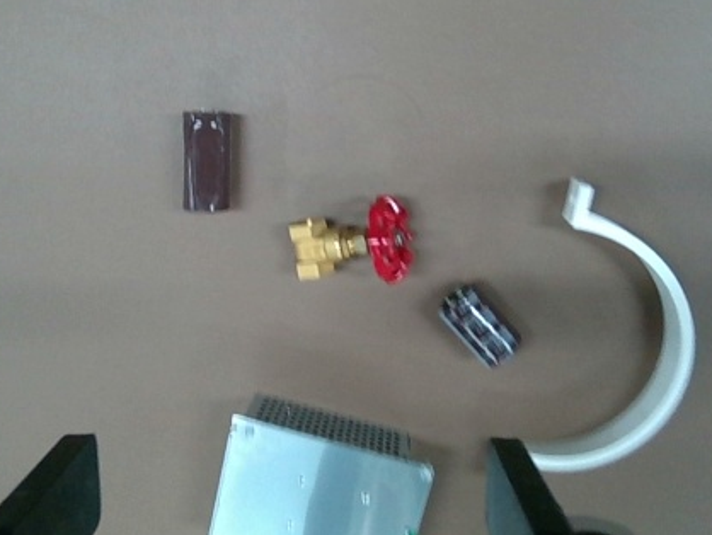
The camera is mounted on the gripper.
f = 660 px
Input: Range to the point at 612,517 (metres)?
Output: 0.456 m
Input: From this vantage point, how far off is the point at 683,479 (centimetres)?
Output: 44.5 cm
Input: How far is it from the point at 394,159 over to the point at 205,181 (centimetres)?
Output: 11.8 cm
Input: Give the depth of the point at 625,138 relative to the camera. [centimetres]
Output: 39.7 cm
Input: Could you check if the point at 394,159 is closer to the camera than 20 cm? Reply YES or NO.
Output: NO
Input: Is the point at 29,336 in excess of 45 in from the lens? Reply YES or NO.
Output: NO
